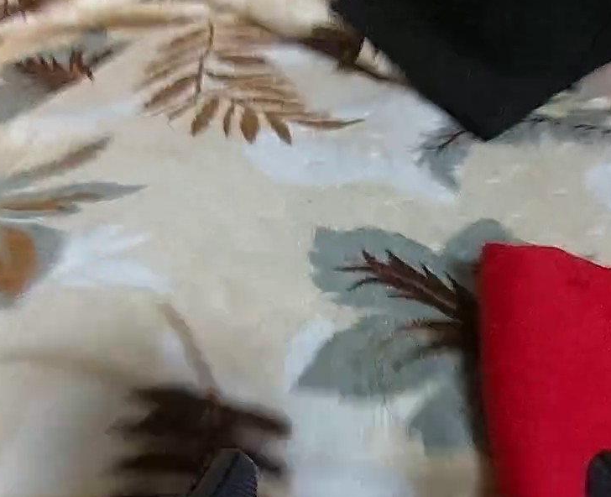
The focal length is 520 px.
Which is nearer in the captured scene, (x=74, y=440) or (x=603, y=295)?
(x=74, y=440)

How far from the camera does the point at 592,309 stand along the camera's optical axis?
0.20 m

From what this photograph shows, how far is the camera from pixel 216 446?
16.4cm

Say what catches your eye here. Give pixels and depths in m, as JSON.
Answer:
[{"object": "leaf-patterned blanket", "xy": [126, 263], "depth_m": 0.218}]

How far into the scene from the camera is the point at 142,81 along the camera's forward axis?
1.087 feet

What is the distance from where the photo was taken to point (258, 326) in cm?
20.0

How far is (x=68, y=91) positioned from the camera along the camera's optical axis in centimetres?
32.8

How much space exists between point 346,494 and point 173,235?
0.455 feet

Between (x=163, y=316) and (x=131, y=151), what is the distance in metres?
0.12

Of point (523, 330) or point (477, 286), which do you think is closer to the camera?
point (523, 330)

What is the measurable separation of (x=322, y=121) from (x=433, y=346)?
6.81 inches

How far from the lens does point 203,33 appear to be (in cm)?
36.7

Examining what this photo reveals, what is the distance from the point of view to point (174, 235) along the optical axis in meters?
0.23

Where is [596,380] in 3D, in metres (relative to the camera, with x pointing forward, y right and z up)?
(0.178, 0.116, -0.052)

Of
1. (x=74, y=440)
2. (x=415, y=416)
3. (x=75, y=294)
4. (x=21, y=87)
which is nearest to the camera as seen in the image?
(x=74, y=440)

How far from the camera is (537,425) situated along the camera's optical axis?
160 millimetres

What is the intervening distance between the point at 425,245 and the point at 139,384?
5.74 inches

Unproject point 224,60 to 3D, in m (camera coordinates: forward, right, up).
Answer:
(0.349, -0.062, 0.133)
